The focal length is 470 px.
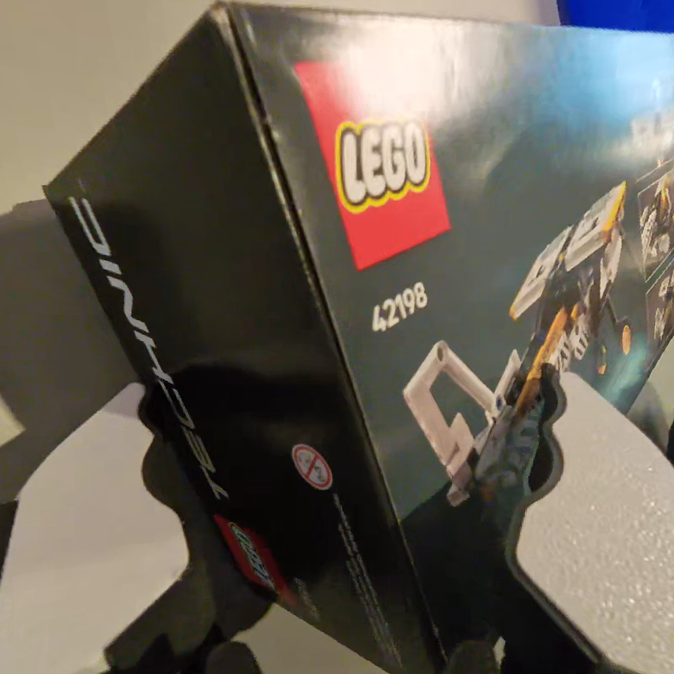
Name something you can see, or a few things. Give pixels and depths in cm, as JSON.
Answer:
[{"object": "box", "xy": [401, 270], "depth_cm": 8.8}]

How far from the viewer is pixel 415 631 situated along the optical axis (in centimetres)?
9.3

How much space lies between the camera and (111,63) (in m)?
0.162

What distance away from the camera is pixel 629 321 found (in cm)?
18.9

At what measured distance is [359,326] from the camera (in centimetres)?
8.0

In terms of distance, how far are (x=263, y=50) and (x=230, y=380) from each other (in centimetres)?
5.9

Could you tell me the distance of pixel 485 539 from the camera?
107 mm

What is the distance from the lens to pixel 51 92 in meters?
0.148

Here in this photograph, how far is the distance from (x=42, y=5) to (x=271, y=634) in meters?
0.214

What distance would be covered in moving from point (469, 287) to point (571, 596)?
6.4 cm

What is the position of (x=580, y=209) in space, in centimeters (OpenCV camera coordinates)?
(7.6, -3.8, 15.1)

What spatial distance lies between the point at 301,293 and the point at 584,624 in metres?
0.062

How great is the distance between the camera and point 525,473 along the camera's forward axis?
0.121 meters

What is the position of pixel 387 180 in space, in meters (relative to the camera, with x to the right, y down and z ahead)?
(0.009, -0.026, 0.086)

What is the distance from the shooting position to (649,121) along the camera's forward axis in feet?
0.669
